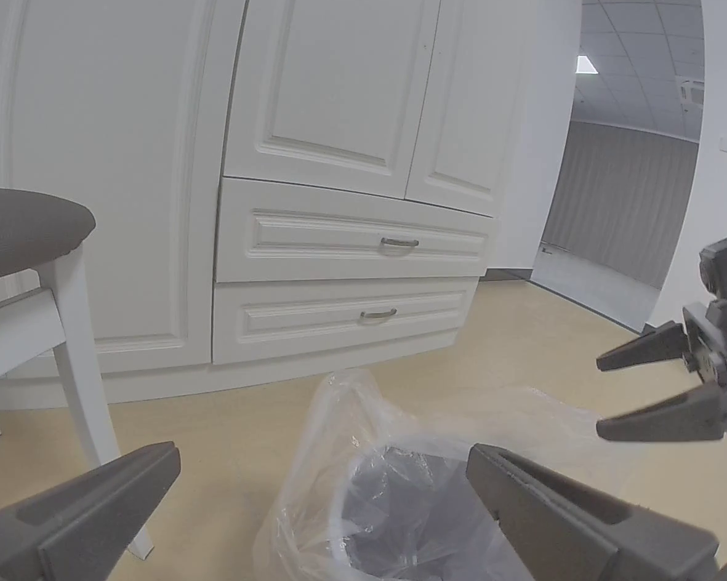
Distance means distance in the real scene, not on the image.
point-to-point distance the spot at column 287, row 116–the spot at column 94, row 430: 51 centimeters
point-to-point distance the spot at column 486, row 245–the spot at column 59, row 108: 103 centimeters
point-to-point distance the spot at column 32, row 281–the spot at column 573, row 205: 700 centimeters
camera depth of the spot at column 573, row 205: 545 centimeters
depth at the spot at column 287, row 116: 48 centimeters
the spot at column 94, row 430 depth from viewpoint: 19 centimeters
